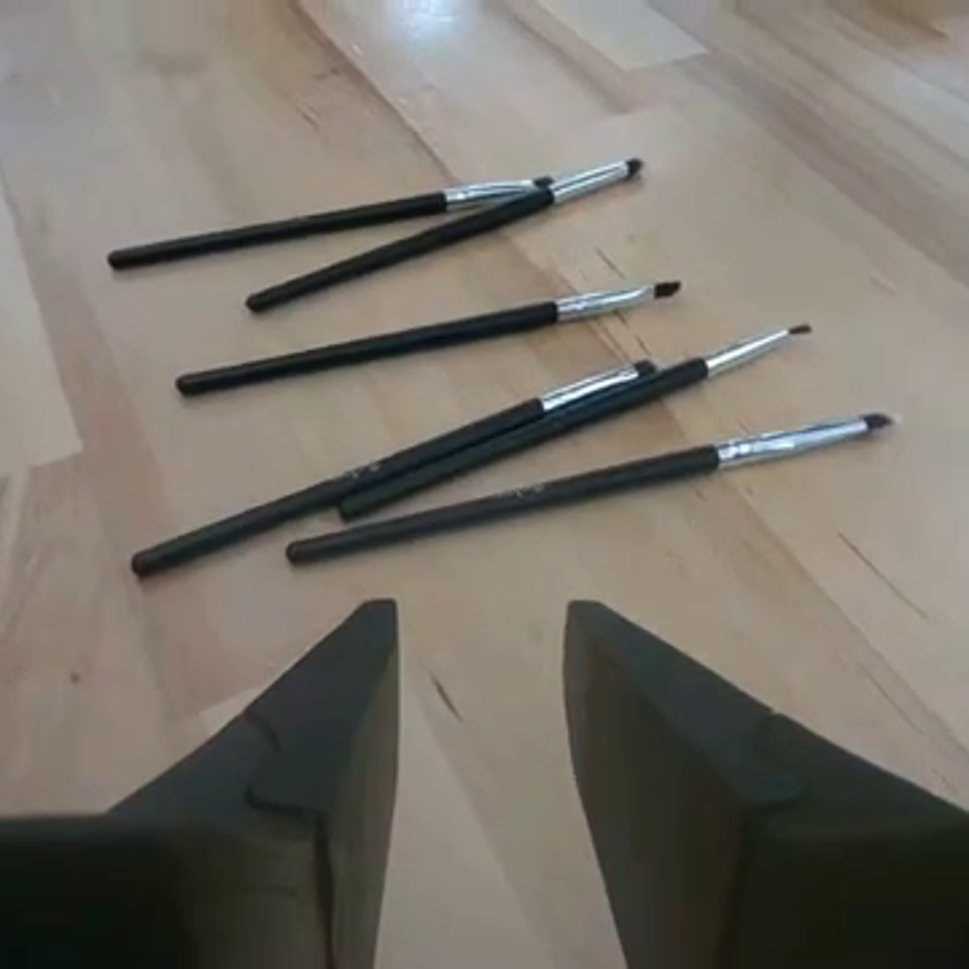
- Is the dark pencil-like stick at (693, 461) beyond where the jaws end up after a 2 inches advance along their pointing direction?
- Yes
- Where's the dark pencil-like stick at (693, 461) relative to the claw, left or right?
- Right
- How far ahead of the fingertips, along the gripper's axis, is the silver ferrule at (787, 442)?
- 4.4 inches
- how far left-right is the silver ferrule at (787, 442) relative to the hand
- Right: 3.3 inches
